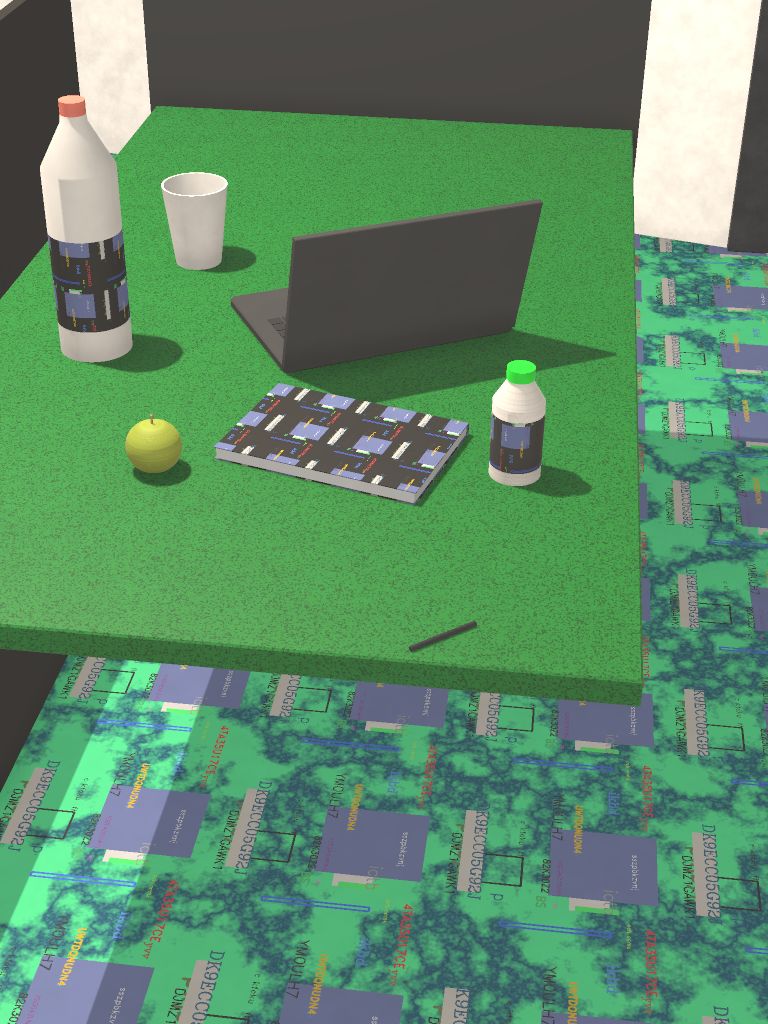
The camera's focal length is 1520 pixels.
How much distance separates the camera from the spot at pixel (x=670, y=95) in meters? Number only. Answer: 4.42
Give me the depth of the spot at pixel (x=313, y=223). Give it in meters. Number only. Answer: 2.24
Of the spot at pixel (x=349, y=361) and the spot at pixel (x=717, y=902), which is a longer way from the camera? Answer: spot at pixel (x=717, y=902)
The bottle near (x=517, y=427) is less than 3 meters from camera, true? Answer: Yes
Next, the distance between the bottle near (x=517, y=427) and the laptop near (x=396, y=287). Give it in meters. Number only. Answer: 0.31
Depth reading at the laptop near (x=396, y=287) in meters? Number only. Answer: 1.80
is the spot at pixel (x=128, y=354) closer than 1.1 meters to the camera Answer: No
